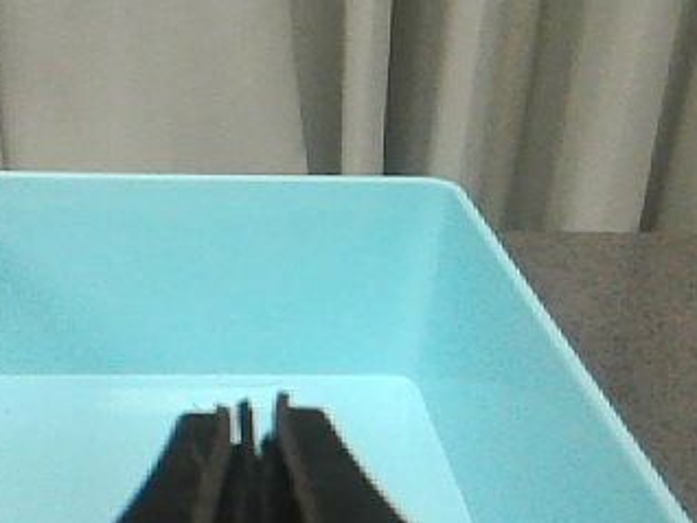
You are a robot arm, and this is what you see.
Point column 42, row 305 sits 0.48 meters from the camera.
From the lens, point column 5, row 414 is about 0.46 meters away.
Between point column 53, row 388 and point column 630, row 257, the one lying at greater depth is point column 630, row 257.
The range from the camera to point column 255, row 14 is 0.61 meters.
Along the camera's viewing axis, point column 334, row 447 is 0.11 meters out.
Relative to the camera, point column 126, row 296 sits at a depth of 0.48 meters.
